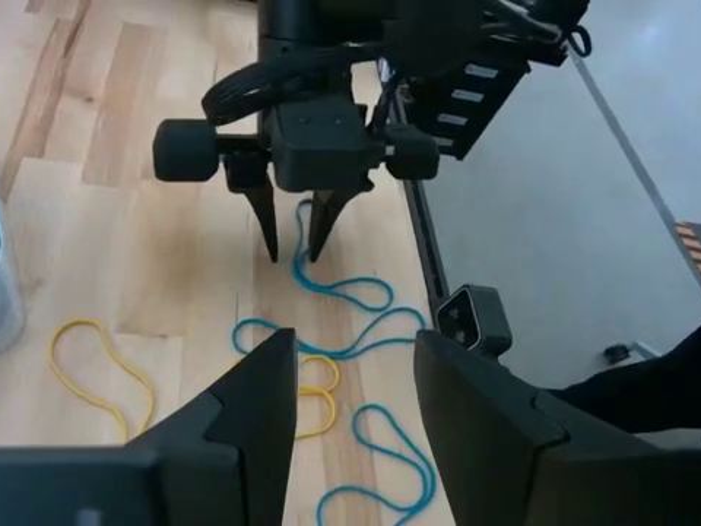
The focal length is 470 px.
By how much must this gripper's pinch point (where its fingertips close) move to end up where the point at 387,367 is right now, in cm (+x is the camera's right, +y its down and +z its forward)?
(2.4, 5.5, 23.0)

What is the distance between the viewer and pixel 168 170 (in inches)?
11.01

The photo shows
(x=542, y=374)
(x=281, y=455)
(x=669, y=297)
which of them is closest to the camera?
(x=281, y=455)

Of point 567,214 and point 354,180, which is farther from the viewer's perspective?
point 567,214

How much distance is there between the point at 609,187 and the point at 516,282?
789 mm

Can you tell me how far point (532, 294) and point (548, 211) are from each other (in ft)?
1.36

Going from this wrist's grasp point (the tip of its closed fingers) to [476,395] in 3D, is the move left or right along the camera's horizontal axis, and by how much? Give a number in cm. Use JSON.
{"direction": "right", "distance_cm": 1.8}

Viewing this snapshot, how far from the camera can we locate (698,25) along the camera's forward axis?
3317 millimetres

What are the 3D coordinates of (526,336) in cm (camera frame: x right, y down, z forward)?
(52.3, 22.2, 145.5)

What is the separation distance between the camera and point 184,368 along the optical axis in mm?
295

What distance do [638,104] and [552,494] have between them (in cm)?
294.2

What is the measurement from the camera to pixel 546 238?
1.72 meters

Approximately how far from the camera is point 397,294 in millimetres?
378

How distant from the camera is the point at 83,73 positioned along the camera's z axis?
0.40 metres

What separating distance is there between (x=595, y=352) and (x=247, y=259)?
4.741ft

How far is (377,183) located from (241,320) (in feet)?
0.62

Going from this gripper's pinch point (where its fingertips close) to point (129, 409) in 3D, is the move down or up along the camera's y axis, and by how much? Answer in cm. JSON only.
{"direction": "down", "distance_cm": 6.8}

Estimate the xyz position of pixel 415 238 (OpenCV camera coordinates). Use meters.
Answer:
(0.055, -0.021, 0.416)

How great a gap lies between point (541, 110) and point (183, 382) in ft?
7.37

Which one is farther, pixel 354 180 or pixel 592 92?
pixel 592 92

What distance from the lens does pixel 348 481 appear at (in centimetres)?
28.9

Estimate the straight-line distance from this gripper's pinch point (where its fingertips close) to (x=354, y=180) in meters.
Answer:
0.16

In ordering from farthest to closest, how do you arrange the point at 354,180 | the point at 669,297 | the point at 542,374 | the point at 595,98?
1. the point at 595,98
2. the point at 669,297
3. the point at 542,374
4. the point at 354,180

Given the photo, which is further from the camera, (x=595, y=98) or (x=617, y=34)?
(x=617, y=34)

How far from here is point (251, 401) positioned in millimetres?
70

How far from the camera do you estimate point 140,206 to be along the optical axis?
1.146 feet

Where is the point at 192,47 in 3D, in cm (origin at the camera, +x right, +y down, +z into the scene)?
(-16.1, -21.8, 46.7)
